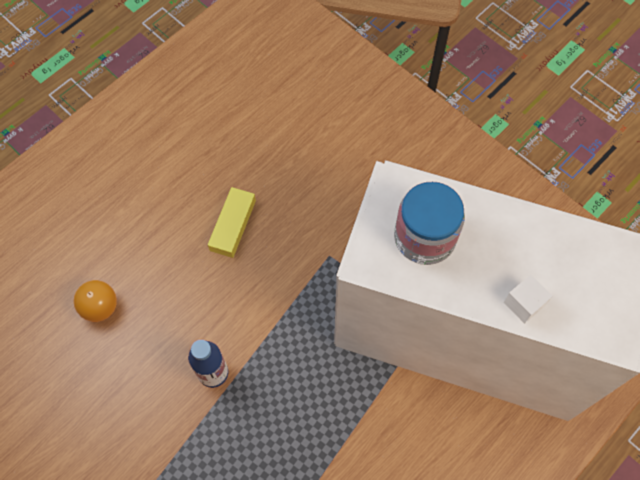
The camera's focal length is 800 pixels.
Between the block seen at (232, 222) and the jar seen at (429, 223), what's the distance?
0.55 m
What's the range from the camera to the surface at (307, 183)?
1.57 m
How much farther away does the surface at (563, 162) sit than the jar seen at (429, 223)?
1.31 m
is the camera less than 0.7 m away from the surface at (211, 363)
no
